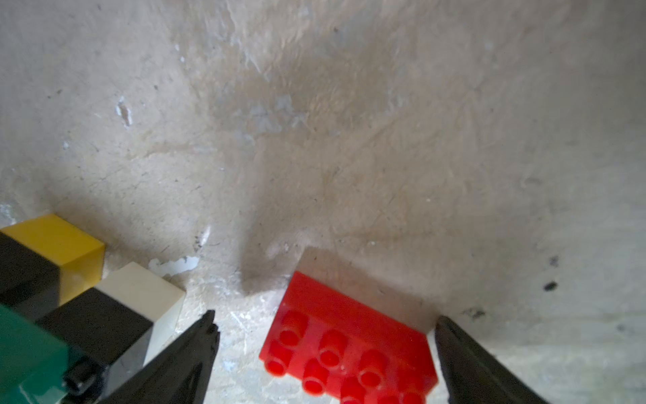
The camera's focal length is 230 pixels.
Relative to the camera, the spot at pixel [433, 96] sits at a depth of 7 centimetres.
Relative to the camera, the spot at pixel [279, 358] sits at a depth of 9 centimetres.
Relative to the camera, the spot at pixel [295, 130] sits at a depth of 8 centimetres.
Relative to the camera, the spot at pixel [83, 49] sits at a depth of 9 centimetres.
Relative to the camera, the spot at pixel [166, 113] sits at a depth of 9 centimetres.
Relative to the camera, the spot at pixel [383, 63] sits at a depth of 7 centimetres.
